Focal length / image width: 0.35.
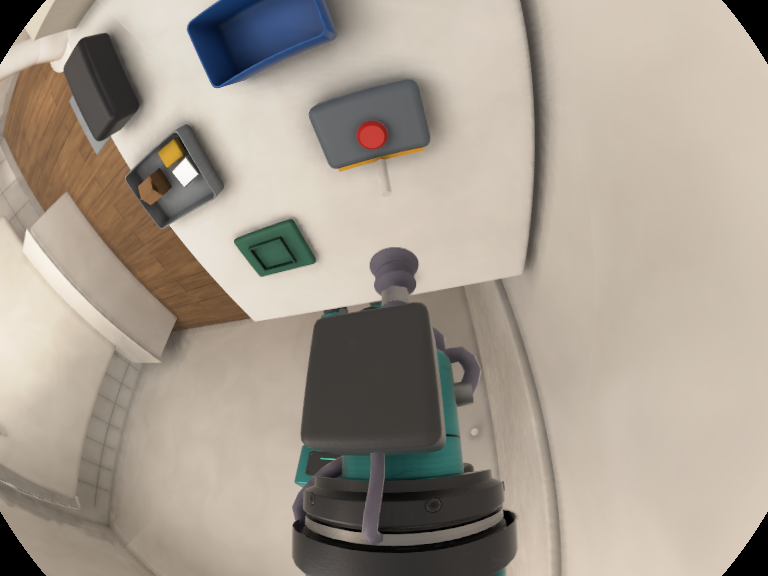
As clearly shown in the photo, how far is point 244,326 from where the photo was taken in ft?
6.805

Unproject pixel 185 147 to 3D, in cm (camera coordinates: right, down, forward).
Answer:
(-30.8, -21.8, 29.5)

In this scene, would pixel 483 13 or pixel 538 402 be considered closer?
pixel 483 13

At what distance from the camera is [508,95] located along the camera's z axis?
0.262 meters

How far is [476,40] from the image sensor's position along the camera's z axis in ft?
0.692

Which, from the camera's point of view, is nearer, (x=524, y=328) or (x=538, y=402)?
(x=538, y=402)

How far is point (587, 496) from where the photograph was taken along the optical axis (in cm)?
24.8

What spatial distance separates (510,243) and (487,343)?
0.745 meters

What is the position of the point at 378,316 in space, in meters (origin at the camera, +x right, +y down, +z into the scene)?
(-0.001, 0.007, 0.067)

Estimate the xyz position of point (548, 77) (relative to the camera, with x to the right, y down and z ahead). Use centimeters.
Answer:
(21.2, -27.2, 22.3)

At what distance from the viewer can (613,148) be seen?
0.169 meters

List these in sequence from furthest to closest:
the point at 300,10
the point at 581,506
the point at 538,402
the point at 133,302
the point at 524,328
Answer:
1. the point at 133,302
2. the point at 524,328
3. the point at 538,402
4. the point at 581,506
5. the point at 300,10

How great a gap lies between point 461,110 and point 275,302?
0.531m

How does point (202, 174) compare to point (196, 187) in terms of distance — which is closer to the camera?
point (202, 174)

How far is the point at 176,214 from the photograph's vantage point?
0.380 metres

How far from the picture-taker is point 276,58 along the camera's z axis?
0.635ft

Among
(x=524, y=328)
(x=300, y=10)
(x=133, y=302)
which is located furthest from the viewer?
(x=133, y=302)

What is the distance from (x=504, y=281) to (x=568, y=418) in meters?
0.472

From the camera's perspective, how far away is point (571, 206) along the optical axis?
29.2 centimetres

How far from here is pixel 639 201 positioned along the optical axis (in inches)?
6.16

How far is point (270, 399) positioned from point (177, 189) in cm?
155.8

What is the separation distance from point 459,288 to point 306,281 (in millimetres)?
1381

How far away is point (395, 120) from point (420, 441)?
1.019ft
